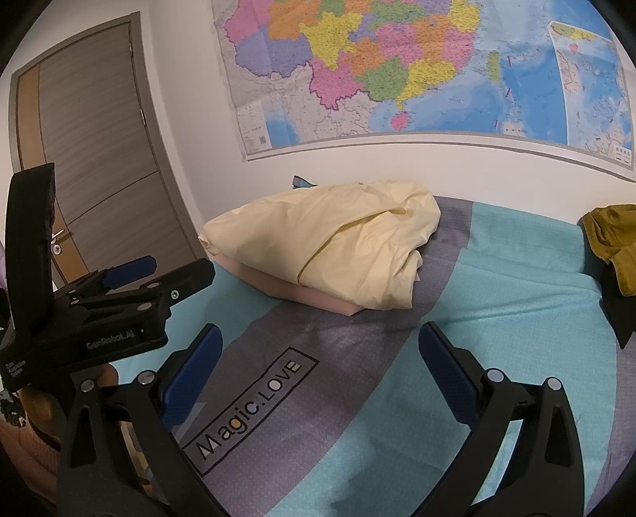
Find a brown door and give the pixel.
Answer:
(95, 159)

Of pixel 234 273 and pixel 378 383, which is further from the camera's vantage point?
pixel 234 273

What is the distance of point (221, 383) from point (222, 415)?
0.04 metres

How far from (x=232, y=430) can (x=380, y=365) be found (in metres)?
0.15

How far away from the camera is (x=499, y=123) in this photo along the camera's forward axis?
0.23m

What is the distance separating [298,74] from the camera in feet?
1.33

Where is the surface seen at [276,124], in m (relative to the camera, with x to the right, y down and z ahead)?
(-0.108, -0.328, 0.532)

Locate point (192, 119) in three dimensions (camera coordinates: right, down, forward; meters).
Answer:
(-0.542, -0.588, 0.811)

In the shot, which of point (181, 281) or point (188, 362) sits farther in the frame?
point (181, 281)

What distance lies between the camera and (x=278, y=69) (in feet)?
1.40

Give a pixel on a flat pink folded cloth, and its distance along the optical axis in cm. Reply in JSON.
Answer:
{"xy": [310, 294], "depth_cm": 27.2}

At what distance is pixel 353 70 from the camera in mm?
333

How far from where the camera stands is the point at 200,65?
0.58 m

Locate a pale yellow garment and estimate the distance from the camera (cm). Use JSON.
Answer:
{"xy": [338, 247], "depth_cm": 25.0}

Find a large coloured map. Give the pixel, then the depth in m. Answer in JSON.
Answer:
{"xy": [398, 72], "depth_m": 0.289}

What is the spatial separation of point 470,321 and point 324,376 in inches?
6.04

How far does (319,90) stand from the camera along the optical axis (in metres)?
0.40

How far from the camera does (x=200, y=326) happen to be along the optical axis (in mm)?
301

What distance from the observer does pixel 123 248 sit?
1.01 m

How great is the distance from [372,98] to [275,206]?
25.3cm

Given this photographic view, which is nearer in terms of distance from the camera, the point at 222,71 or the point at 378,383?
the point at 378,383

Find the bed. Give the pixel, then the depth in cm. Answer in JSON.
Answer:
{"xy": [517, 318], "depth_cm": 18.7}
